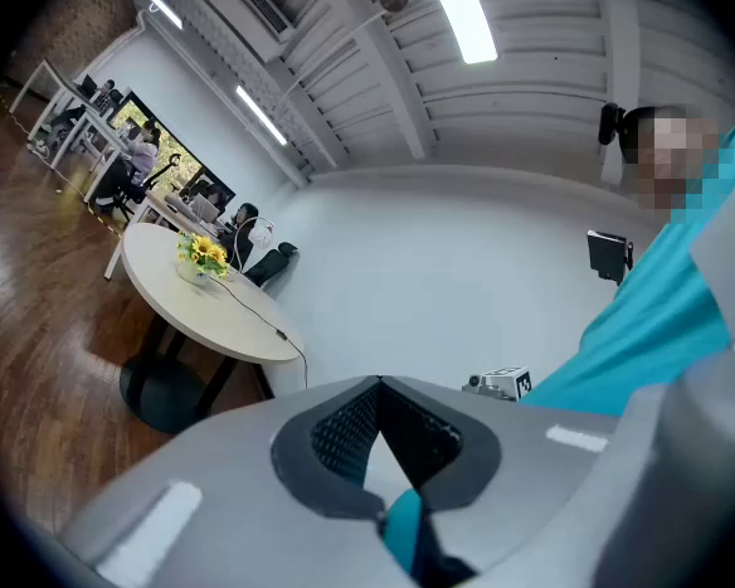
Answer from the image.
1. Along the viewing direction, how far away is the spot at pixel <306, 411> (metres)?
0.066
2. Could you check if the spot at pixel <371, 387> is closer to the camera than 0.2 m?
yes
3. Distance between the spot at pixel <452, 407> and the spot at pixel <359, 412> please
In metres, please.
0.042
